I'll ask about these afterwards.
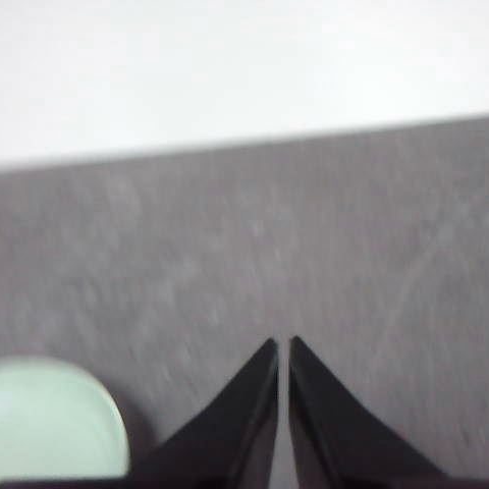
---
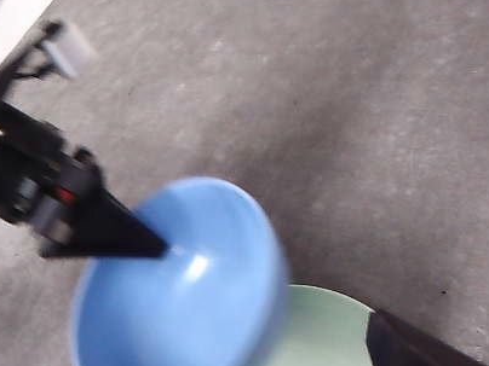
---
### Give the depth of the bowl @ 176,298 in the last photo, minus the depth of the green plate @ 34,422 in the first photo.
0.056 m

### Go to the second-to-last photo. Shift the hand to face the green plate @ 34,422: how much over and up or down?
Left: 0.161 m; down: 0.145 m

